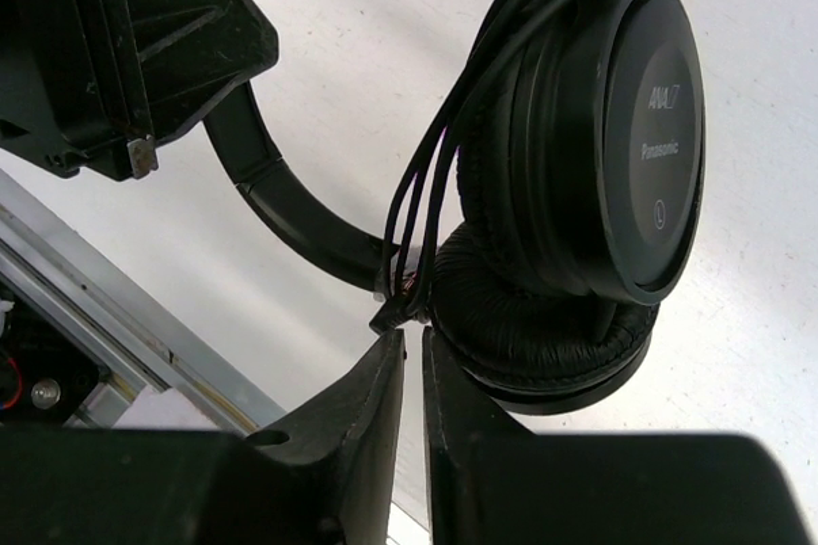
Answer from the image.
The earcup located at (522, 343) lies to the gripper's right.
The off-center distance of the headphones located at (571, 119) from the gripper centerline is 3.5 centimeters right.
